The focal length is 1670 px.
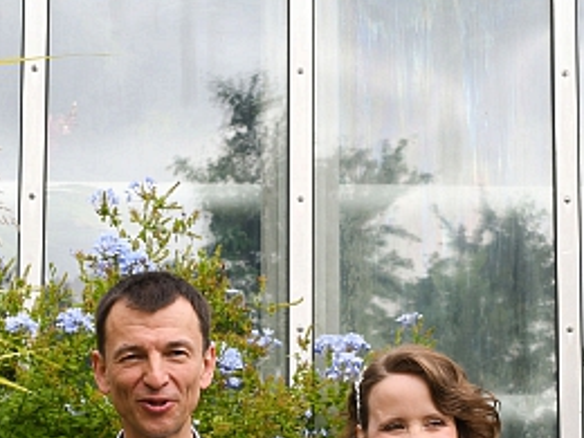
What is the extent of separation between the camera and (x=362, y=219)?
21.2 ft

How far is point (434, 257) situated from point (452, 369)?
11.5ft

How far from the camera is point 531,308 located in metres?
6.42

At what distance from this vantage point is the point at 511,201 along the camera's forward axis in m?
6.48

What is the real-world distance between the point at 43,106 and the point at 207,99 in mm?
632

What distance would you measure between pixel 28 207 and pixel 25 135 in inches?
11.1

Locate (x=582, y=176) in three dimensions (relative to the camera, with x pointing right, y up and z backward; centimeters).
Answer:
(114, 17, -650)

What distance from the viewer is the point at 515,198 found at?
6481 millimetres

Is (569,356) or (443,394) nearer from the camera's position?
(443,394)

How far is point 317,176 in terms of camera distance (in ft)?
21.3

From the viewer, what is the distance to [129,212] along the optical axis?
6.19 meters

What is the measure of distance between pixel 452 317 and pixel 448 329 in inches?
1.9

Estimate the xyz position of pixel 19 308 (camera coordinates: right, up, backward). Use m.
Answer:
(-0.95, -0.31, -5.86)

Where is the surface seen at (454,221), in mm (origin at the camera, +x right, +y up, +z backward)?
(633, -9, -6468)

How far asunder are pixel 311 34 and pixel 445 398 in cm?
378

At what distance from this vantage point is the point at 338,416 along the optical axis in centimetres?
526

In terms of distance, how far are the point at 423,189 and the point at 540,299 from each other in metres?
0.62

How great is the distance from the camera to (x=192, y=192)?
6469mm

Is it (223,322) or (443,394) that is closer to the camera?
(443,394)

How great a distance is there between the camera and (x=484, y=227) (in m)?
6.46

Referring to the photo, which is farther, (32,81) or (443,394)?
(32,81)
